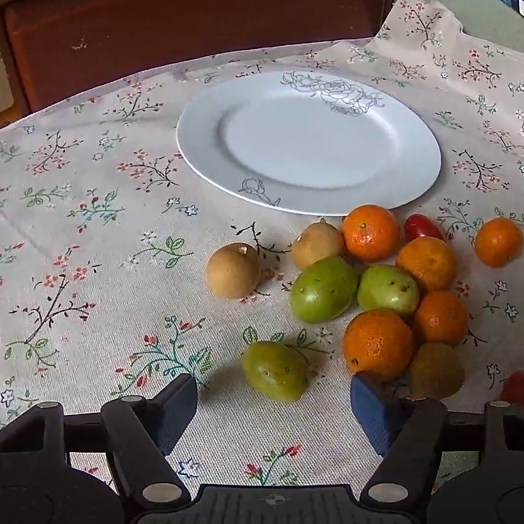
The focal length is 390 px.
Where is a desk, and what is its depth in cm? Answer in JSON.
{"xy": [17, 251], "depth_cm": 21.4}
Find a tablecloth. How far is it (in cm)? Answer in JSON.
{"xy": [69, 262], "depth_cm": 21.1}
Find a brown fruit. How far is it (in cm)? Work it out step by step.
Location: (232, 271)
Edges: (207, 284), (260, 260)
Apparent span = √((260 − 207)² + (284 − 260)²) = 58 px
Real span ≈ 2.9 cm
Depth = focal length × real span ÷ apparent span = 390 × 2.9 ÷ 58 = 19.5 cm
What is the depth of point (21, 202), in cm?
24.2
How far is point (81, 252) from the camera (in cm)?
21.6
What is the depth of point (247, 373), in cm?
16.2
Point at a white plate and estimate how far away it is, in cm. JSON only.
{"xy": [410, 174], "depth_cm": 25.5}
